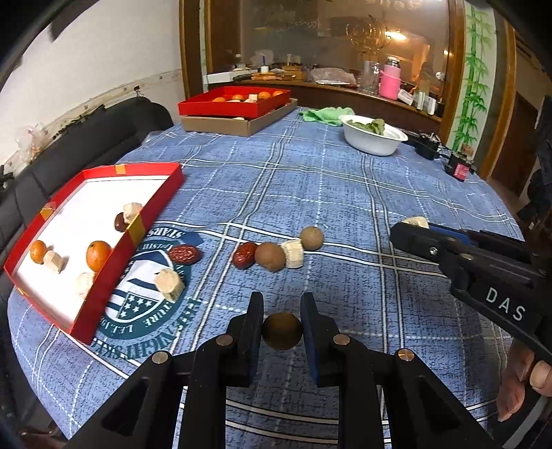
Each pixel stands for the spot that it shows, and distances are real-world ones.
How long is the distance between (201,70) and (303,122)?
116.7 centimetres

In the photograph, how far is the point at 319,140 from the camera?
0.399 m

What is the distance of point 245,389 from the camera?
116 millimetres

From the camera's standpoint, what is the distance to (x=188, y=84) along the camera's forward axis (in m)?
1.018

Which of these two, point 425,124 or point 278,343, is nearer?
point 278,343

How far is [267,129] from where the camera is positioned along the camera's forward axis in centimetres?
44.5

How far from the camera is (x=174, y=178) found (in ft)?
0.856

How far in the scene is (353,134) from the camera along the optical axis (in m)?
0.350

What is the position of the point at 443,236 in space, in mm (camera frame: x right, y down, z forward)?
(95, -5, 95)

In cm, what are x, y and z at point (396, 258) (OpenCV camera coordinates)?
(12.3, 1.4, 19.4)

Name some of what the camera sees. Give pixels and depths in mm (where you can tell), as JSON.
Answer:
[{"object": "round brown fruit", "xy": [282, 331], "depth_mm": 101}, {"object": "red tray", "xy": [133, 235], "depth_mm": 190}, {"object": "green cloth", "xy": [328, 114], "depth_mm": 495}, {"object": "black sofa", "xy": [86, 145]}]

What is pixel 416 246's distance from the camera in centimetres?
11.3

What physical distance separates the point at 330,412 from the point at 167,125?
4.909ft

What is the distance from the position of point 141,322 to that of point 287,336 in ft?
0.413

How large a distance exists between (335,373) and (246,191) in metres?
0.240

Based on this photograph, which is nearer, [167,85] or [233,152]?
[233,152]

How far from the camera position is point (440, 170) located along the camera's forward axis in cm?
36.5

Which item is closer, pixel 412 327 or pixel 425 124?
pixel 412 327
